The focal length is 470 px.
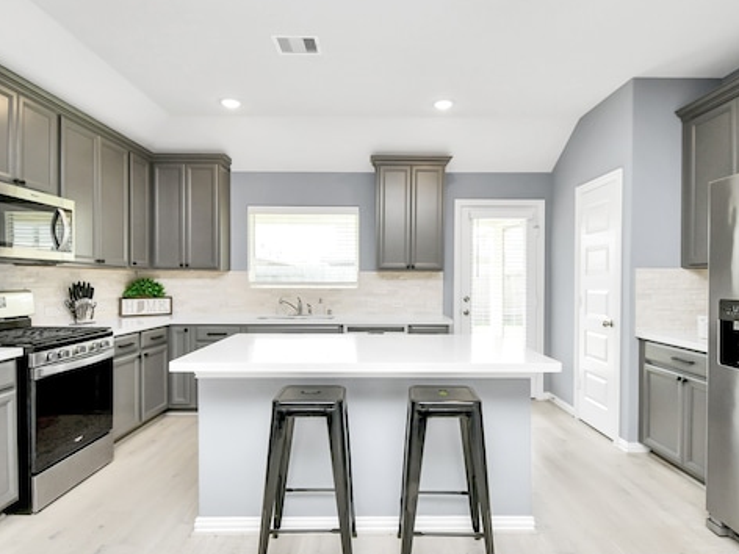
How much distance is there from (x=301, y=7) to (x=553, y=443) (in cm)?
347

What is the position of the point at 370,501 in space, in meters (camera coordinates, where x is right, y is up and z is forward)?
(0.01, -1.15, 2.35)

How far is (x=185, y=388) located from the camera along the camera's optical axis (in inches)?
175

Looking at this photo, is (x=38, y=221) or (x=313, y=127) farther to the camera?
(x=313, y=127)

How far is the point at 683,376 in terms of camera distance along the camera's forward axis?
9.53ft

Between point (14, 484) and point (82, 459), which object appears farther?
point (82, 459)

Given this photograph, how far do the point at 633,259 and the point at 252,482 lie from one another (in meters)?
3.01

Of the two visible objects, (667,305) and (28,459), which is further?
(667,305)

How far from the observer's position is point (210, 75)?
3466mm

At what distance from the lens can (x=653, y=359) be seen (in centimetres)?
323

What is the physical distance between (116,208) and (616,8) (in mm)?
3953

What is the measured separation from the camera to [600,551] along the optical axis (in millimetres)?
2149

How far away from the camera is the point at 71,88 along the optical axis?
131 inches

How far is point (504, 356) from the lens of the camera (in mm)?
2228

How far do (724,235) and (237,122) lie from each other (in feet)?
12.9

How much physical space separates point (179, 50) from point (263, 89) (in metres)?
0.75

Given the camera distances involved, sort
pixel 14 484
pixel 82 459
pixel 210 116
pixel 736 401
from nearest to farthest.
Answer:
1. pixel 736 401
2. pixel 14 484
3. pixel 82 459
4. pixel 210 116

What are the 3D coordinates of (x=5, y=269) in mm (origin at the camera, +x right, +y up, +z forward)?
(-2500, 46, 3273)

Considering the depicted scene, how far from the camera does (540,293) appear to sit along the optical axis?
16.2 feet

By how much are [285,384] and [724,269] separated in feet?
7.37

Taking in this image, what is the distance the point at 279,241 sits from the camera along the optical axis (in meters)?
5.07

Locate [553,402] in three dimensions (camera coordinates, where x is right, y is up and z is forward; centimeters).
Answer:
(191, -131, 476)

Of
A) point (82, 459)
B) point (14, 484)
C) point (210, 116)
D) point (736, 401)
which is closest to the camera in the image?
point (736, 401)
